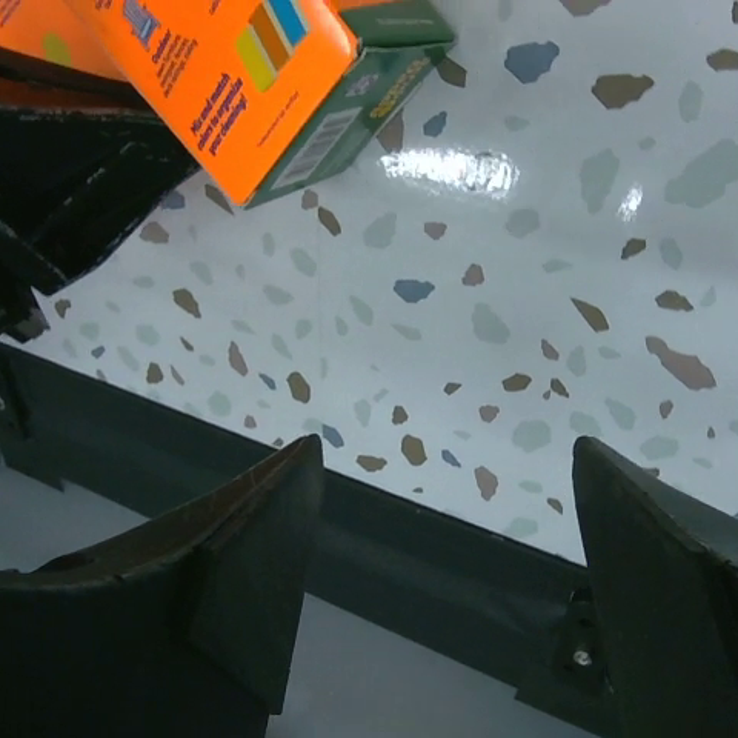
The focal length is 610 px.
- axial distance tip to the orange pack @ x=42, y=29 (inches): 6
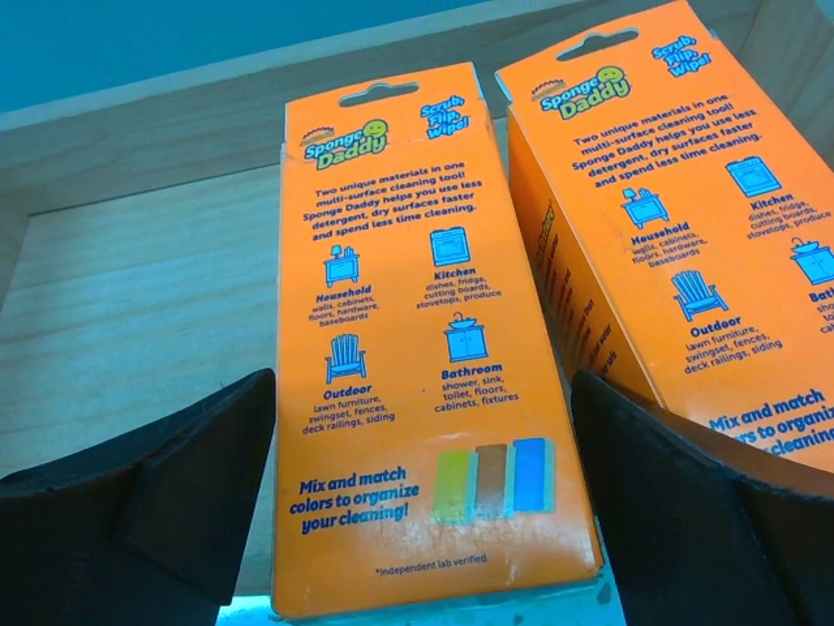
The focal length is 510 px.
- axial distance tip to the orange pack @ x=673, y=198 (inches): 1
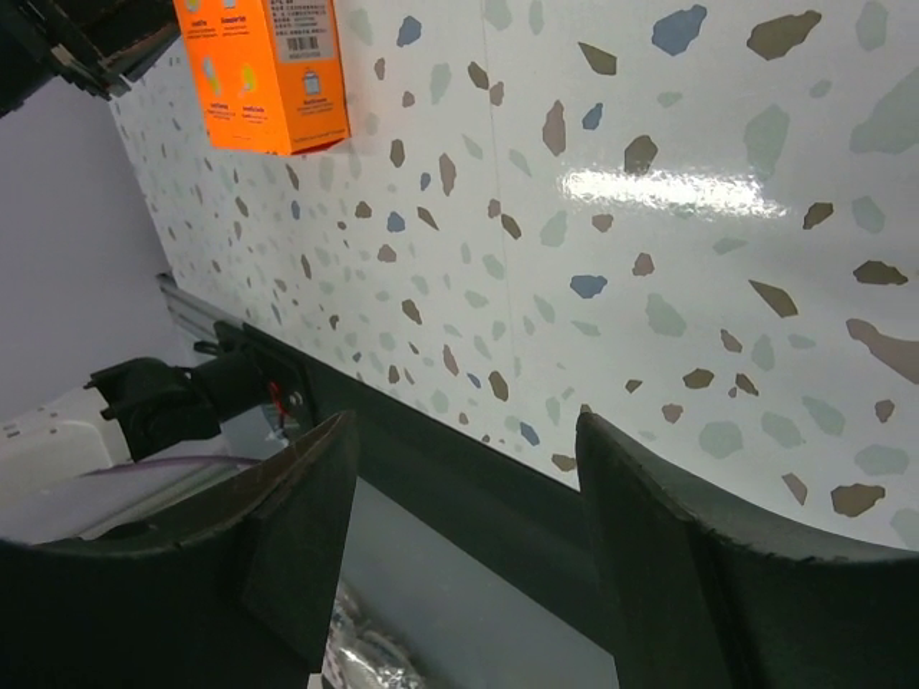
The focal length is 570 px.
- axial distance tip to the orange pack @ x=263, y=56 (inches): 8
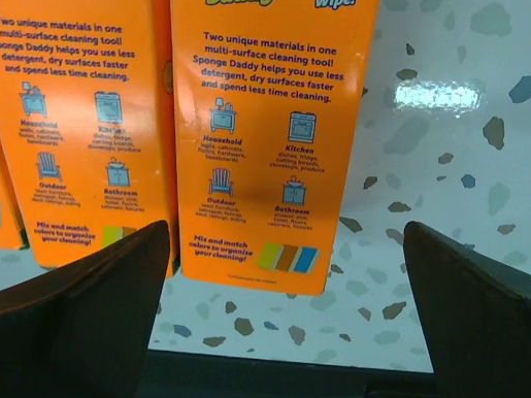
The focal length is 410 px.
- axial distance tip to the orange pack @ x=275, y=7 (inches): 2
